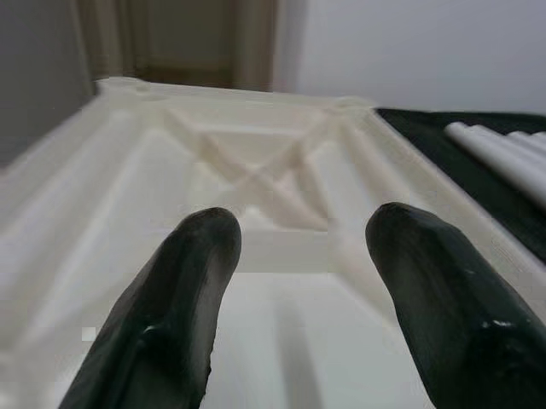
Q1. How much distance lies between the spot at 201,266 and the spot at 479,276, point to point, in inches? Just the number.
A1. 2.1

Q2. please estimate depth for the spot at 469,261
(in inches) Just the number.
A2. 2.6

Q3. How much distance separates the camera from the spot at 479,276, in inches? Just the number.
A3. 2.4

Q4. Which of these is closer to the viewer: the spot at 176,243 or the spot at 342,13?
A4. spot at 176,243

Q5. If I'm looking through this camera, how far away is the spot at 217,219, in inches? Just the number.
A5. 3.5

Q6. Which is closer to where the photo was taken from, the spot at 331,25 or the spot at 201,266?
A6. spot at 201,266

